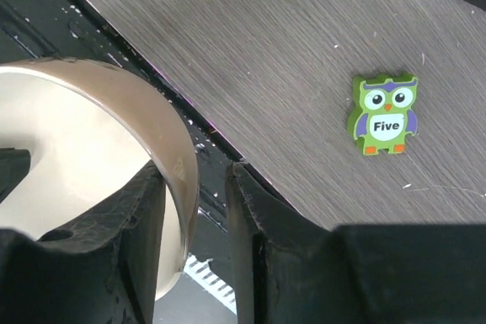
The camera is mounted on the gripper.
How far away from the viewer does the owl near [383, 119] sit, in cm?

About 31.4 cm.

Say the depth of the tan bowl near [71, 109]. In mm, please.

About 175 mm.

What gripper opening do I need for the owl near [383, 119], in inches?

About 2.1 in.

